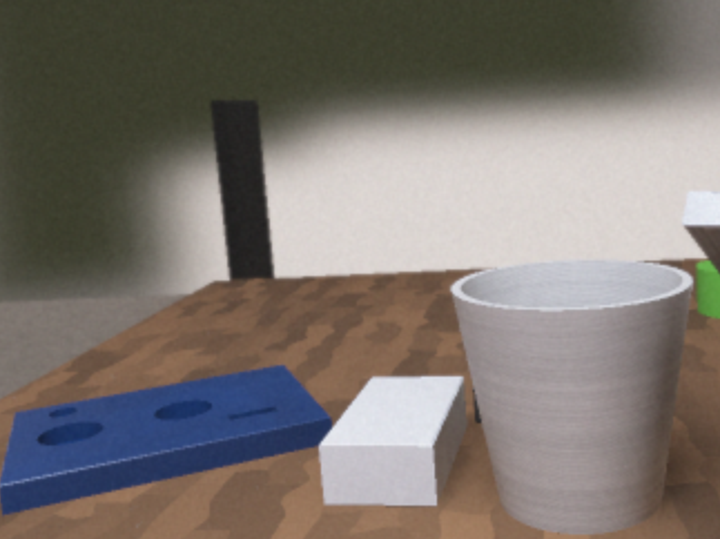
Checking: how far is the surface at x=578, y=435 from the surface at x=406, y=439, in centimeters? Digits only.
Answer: 6.5
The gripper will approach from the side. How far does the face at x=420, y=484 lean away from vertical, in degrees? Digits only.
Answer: 0
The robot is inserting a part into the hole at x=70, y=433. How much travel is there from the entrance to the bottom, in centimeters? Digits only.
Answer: 0.8
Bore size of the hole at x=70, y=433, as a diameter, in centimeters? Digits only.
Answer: 2.6
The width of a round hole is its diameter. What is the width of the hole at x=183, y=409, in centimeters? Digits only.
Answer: 2.5
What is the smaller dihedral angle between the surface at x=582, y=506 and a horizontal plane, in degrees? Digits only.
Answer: 81
